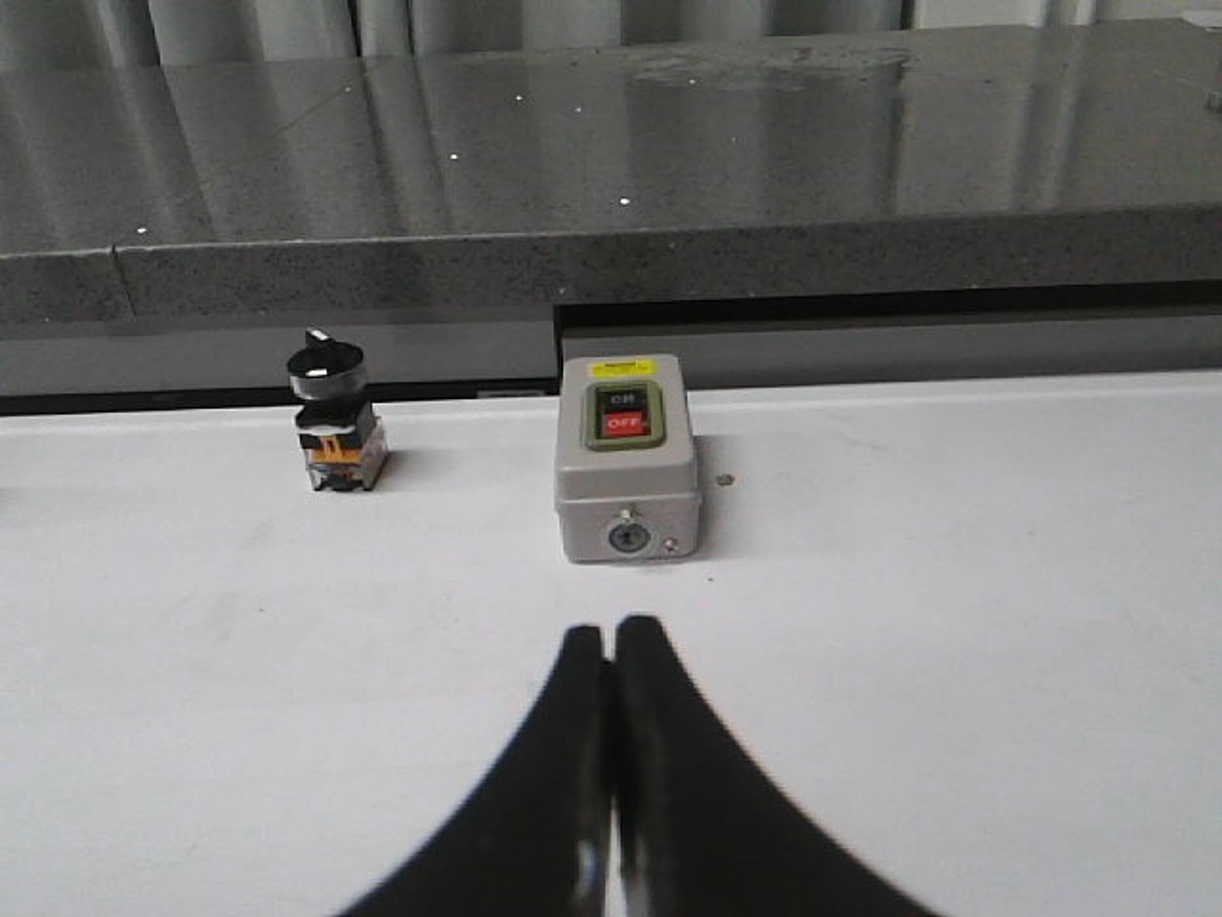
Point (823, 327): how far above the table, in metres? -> Its height is 0.033 m.
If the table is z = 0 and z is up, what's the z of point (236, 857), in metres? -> It's 0.000 m up.
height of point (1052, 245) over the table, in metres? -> It's 0.075 m up.
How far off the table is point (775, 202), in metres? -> It's 0.093 m up.
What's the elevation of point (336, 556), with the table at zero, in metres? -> Its height is 0.000 m.
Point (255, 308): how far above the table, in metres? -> It's 0.063 m up.
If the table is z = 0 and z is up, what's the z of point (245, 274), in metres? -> It's 0.081 m up.
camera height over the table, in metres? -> The camera is at 0.238 m.
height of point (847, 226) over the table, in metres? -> Its height is 0.090 m.
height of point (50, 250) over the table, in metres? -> It's 0.097 m up.
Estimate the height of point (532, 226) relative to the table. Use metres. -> Its height is 0.094 m.
